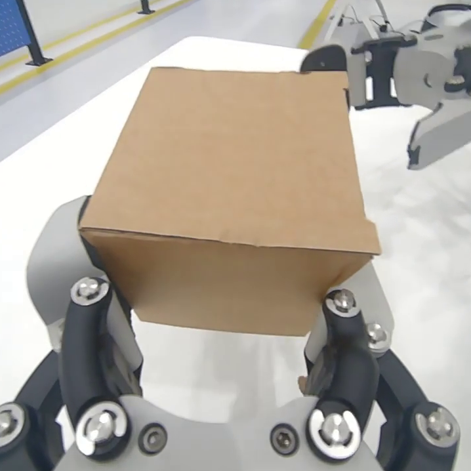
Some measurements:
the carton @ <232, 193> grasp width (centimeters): 8
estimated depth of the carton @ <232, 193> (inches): 4
